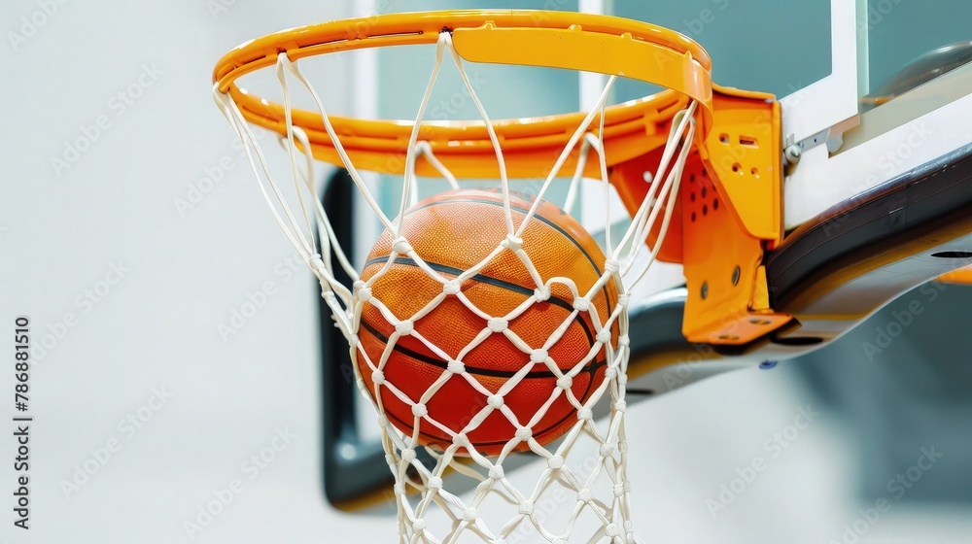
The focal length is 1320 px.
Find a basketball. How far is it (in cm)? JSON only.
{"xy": [464, 327], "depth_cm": 117.6}
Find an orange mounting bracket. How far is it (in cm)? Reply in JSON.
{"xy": [724, 220], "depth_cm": 143.2}
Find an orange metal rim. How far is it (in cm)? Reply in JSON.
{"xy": [501, 49], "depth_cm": 116.4}
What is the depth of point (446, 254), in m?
1.188
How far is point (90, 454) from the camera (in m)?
1.813
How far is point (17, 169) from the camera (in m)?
1.867
